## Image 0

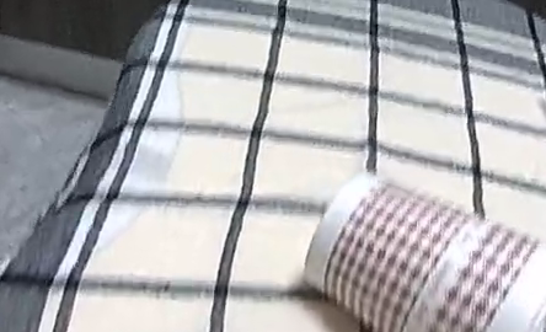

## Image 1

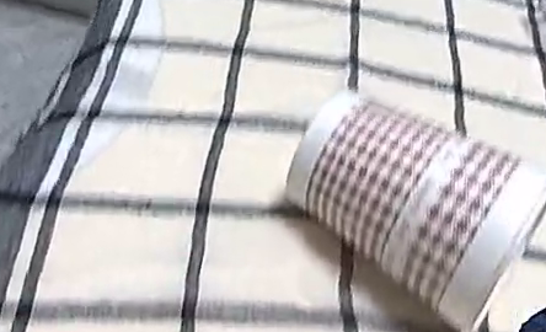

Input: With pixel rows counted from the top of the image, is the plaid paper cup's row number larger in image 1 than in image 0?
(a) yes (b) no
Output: b
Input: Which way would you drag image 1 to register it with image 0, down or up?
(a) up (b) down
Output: b
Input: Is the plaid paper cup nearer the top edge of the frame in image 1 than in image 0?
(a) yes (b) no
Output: a
